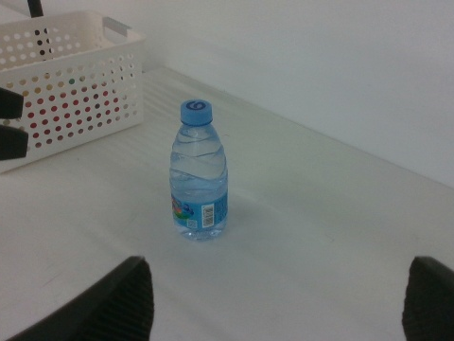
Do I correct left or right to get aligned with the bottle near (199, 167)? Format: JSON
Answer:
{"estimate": "left"}
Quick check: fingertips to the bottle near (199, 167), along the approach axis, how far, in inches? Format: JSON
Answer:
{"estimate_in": 12.4}
